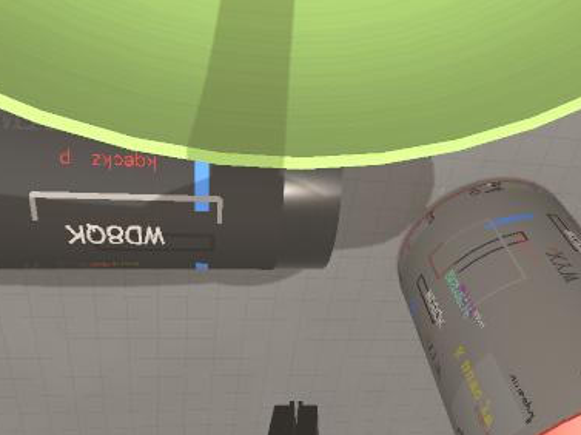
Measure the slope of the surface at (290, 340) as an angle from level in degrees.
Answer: 0
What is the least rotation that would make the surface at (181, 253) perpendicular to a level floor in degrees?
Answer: 68
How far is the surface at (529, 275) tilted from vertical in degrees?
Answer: 0
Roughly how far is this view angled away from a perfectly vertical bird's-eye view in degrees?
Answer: 35
